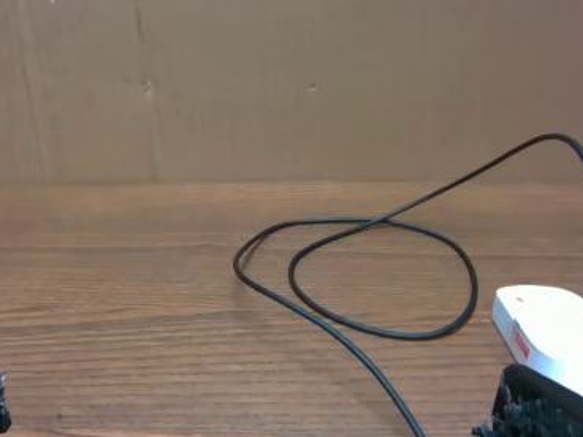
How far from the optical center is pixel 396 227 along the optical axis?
528 mm

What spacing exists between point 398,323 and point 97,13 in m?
0.45

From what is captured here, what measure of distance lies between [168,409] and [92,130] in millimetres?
403

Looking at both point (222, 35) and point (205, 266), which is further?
point (222, 35)

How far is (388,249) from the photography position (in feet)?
1.61

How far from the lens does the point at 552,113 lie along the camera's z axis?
1.962 feet

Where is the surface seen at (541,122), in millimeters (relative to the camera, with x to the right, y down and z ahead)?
(281, -109, 604)

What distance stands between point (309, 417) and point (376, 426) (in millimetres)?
39

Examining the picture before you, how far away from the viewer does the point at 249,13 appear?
549 mm

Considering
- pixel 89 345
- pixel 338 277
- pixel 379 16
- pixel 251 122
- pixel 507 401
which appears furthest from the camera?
pixel 251 122

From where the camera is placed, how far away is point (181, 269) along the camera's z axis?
45.9 centimetres

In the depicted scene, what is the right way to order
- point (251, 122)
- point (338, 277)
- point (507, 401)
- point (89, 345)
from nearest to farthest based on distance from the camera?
point (507, 401) < point (89, 345) < point (338, 277) < point (251, 122)

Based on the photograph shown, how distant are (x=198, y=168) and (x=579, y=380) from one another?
1.499ft

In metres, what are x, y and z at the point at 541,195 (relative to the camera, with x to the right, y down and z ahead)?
(0.276, -0.026, 0.597)

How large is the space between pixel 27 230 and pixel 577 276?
52.7cm

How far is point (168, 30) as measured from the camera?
21.92 inches

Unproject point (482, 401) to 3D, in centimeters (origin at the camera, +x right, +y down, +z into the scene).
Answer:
(11.7, 11.3, 33.1)

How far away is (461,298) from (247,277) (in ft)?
0.57

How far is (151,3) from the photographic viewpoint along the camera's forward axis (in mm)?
544

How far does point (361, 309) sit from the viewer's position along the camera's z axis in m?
0.41

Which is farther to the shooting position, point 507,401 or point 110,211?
point 110,211

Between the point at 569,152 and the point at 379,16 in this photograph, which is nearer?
the point at 379,16

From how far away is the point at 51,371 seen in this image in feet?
1.14
